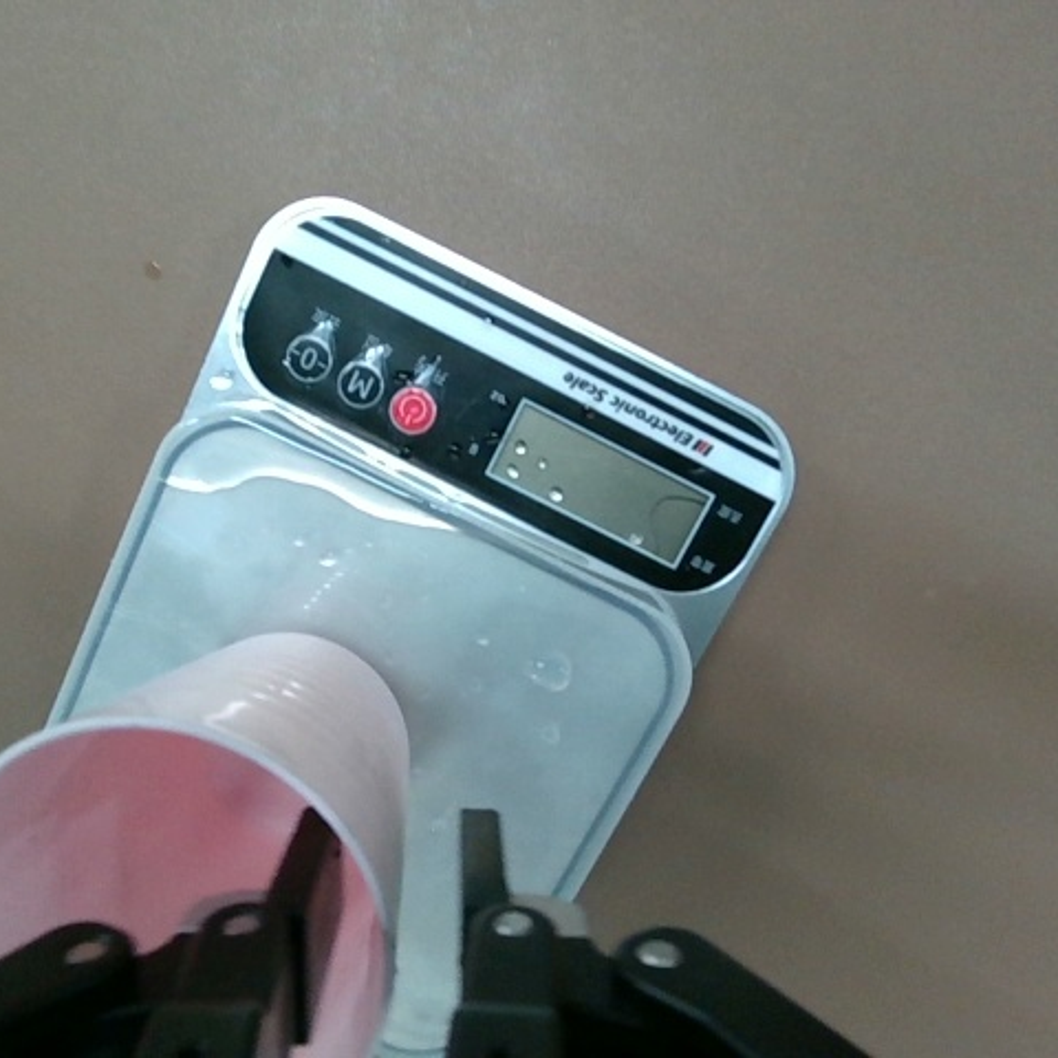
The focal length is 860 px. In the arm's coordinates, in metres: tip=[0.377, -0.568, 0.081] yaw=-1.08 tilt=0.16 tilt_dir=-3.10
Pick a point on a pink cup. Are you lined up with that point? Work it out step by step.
Pink cup: at (184, 816)
Spot straight below the gripper: (398, 861)
Error right in the picture ~ -0.059 m
Error up in the picture ~ -0.014 m (as if seen from straight overhead; perspective puts the point's pixel above the landing spot)
Picture right, in the arm's axes = (cos(yaw), sin(yaw)) = (cos(-1.08), sin(-1.08)) = (0.471, -0.882)
Picture up, in the arm's axes = (-sin(yaw), cos(yaw)) = (0.882, 0.471)
Move = error right * picture right + error up * picture up = -0.059 * (0.471, -0.882) + (-0.014) * (0.882, 0.471) = (-0.040, 0.045) m
Goal = tip + move = (0.377, -0.568) + (-0.040, 0.045) = (0.337, -0.523) m
Distance to move = sqrt((-0.040)**2 + 0.045**2) = 0.060 m
Lined up (within 0.02 m)? 0.060 >= 0.02, so no
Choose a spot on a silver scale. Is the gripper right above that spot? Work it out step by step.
Silver scale: at (468, 642)
Spot straight below the gripper: (398, 861)
Error right in the picture ~ 0.011 m
Error up in the picture ~ 0.025 m
Picture right, in the arm's axes = (cos(yaw), sin(yaw)) = (cos(-1.08), sin(-1.08)) = (0.471, -0.882)
Picture up, in the arm's axes = (-sin(yaw), cos(yaw)) = (0.882, 0.471)
Move = error right * picture right + error up * picture up = 0.011 * (0.471, -0.882) + 0.025 * (0.882, 0.471) = (0.027, 0.002) m
Goal = tip + move = (0.377, -0.568) + (0.027, 0.002) = (0.404, -0.566) m
Distance to move = sqrt(0.027**2 + 0.002**2) = 0.027 m
Lined up (within 0.02 m)? 0.027 >= 0.02, so no
